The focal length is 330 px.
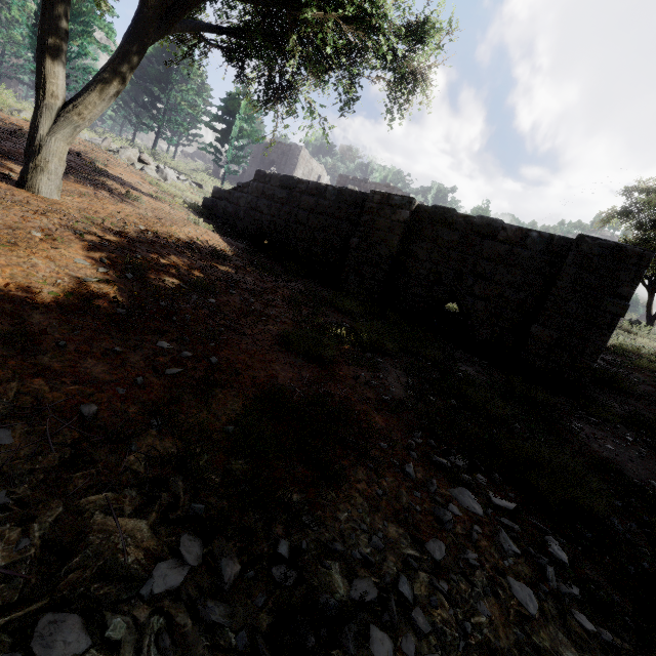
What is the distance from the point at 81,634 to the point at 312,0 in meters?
8.03

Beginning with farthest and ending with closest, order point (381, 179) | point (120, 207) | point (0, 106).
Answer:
point (381, 179)
point (0, 106)
point (120, 207)

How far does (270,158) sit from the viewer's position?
3475cm

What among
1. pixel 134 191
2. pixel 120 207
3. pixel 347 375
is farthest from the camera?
pixel 134 191

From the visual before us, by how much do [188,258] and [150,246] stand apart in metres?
0.71

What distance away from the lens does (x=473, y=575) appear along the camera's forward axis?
2146 mm

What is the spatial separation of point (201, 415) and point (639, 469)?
5752mm

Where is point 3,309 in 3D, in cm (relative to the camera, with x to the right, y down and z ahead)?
(-265, -15, 268)

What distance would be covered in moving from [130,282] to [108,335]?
4.61 ft

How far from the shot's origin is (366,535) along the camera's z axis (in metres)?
2.13

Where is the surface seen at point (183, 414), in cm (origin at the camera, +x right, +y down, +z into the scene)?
(-111, 67, 253)

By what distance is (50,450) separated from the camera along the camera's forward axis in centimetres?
185

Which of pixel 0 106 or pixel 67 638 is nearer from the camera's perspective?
pixel 67 638

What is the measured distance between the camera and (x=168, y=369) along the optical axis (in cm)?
293

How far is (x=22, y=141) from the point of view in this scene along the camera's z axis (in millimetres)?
8102

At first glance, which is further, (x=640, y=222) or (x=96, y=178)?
(x=640, y=222)

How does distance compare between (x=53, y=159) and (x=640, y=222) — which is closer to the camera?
(x=53, y=159)

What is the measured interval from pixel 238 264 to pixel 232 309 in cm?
313

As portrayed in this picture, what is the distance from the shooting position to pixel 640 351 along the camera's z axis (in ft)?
36.6

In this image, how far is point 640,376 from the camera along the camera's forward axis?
29.3 feet

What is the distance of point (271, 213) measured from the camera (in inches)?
440

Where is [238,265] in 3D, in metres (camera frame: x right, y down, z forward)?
(-2.09, -1.45, 7.66)

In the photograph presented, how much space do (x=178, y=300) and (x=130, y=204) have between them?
4725mm
